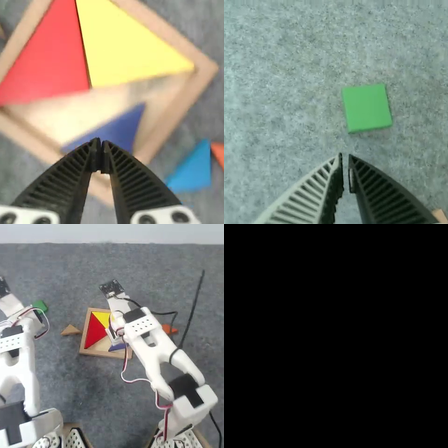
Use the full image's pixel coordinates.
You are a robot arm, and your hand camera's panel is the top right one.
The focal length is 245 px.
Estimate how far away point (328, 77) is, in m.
0.175
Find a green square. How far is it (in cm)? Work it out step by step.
Position in the image: (367, 107)
Edge pixels: (363, 85), (370, 129)
Span in the image = √((370 − 363)² + (129 − 85)²) = 45 px
Actual span ≈ 3.2 cm
Depth = focal length × actual span ÷ span in the image = 245 × 3.2 ÷ 45 = 17.4 cm
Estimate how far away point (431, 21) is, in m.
0.196
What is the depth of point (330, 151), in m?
0.171
